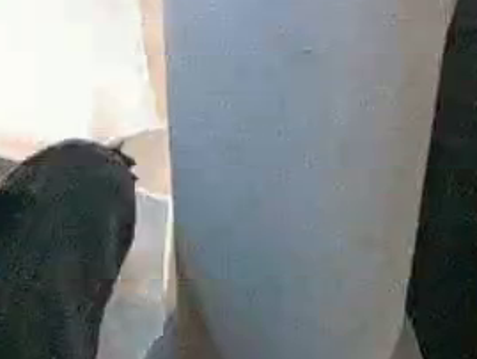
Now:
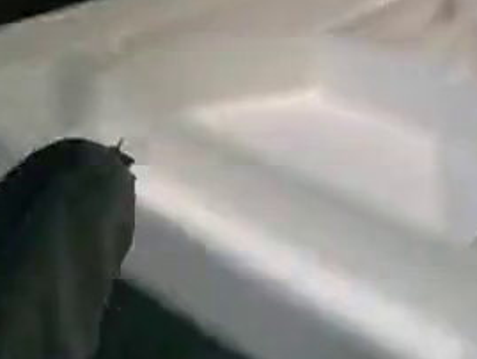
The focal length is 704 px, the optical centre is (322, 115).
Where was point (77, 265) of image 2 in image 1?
on the gripper
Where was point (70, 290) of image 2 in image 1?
on the gripper
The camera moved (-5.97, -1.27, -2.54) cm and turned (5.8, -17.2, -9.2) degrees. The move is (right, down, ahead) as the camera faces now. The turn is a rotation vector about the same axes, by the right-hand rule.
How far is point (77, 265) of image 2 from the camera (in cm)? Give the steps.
Match in image 1: it moves with the camera, so can't triangulate
Depth by eye ≈ 8.5 cm
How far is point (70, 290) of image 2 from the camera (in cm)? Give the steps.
Match in image 1: it moves with the camera, so can't triangulate
Depth by eye ≈ 8.3 cm
